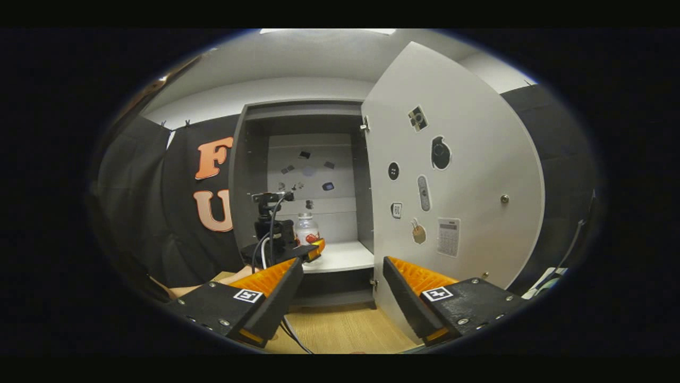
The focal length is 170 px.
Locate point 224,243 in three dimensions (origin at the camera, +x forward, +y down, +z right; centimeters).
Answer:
(81.5, 32.7, -70.3)

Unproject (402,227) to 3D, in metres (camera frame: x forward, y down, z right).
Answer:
(0.304, 0.069, 0.118)

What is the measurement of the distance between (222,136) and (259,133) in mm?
525

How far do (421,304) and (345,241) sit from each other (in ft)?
2.34

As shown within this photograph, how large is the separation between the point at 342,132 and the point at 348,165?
0.19 m

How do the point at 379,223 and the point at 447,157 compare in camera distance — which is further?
the point at 379,223

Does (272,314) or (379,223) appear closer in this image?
(272,314)

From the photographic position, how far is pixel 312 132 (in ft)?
2.42

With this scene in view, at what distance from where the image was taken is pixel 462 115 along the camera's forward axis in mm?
136

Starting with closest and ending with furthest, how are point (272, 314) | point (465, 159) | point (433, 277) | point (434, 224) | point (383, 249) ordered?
point (272, 314) < point (433, 277) < point (465, 159) < point (434, 224) < point (383, 249)

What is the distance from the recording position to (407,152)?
0.895 feet

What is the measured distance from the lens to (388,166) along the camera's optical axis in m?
0.36

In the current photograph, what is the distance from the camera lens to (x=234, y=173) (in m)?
0.39

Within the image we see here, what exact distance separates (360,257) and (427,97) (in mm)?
556

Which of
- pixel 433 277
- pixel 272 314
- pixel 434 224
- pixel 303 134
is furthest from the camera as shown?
pixel 303 134

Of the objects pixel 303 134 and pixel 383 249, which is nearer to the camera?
pixel 383 249

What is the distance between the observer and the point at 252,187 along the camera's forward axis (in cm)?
53.3

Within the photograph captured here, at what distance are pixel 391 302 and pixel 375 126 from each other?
1.753ft

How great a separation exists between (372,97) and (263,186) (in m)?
0.55

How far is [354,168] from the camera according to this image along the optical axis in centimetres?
76.9

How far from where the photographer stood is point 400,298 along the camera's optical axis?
0.09 metres

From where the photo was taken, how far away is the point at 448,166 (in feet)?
0.59

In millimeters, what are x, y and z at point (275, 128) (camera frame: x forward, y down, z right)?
(604, -311, -264)
